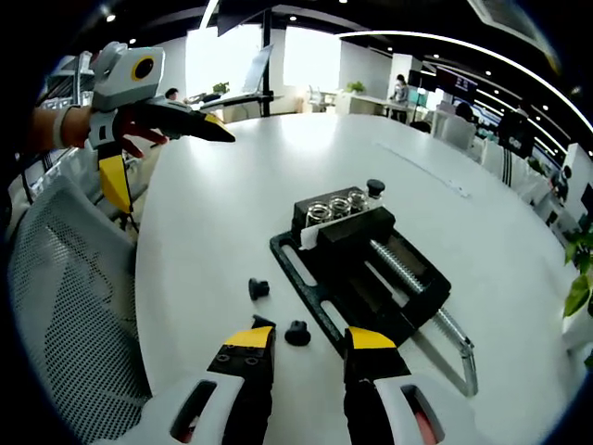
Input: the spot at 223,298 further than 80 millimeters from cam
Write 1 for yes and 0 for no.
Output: 1
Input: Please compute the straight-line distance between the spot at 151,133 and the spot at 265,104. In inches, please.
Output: 34 inches
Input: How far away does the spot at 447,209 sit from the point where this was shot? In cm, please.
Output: 28 centimeters
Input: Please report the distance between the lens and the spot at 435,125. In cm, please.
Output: 145 centimeters
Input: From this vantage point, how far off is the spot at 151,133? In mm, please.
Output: 162 millimeters
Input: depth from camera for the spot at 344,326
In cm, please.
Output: 14 centimeters
